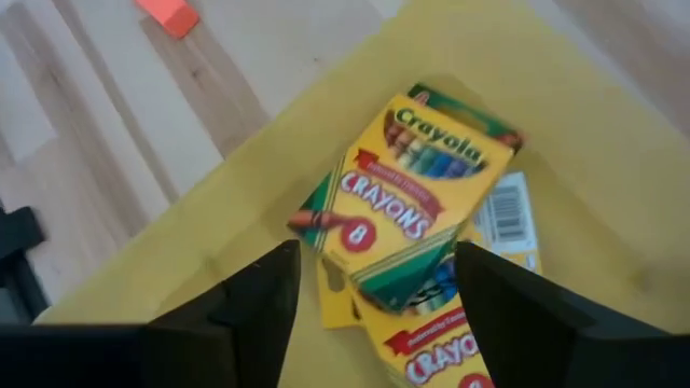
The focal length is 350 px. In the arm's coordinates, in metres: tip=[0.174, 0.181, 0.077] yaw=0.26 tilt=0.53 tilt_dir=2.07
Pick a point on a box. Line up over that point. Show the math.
Box: pixel (384, 215)
Spot straight below the gripper: (385, 254)
Error right in the picture ≈ 0.000 m
Error up in the picture ≈ 0.019 m
Picture right, in the arm's axes = (cos(yaw), sin(yaw)) = (cos(0.26), sin(0.26)) = (0.966, 0.257)
Picture up, in the arm's axes = (-sin(yaw), cos(yaw)) = (-0.257, 0.966)
Move = error right × picture right + error up × picture up = 0.000 × (0.966, 0.257) + 0.019 × (-0.257, 0.966) = (-0.005, 0.018) m
New position = tip + move = (0.174, 0.181) + (-0.005, 0.018) = (0.169, 0.199) m
Length of the move = √((-0.005)² + 0.018²) = 0.019 m
Lined up to begin with (within 0.02 m)? 0.019 < 0.02, so yes
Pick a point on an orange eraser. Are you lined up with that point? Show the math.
Orange eraser: pixel (180, 22)
Spot straight below the gripper: (385, 254)
Error right in the picture ≈ -0.132 m
Error up in the picture ≈ 0.151 m
Picture right, in the arm's axes = (cos(yaw), sin(yaw)) = (cos(0.26), sin(0.26)) = (0.966, 0.257)
Picture up, in the arm's axes = (-sin(yaw), cos(yaw)) = (-0.257, 0.966)
Move = error right × picture right + error up × picture up = -0.132 × (0.966, 0.257) + 0.151 × (-0.257, 0.966) = (-0.166, 0.112) m
New position = tip + move = (0.174, 0.181) + (-0.166, 0.112) = (0.008, 0.293) m
Length of the move = √((-0.166)² + 0.112²) = 0.200 m
Lined up (within 0.02 m)? 0.200 ≥ 0.02, so no
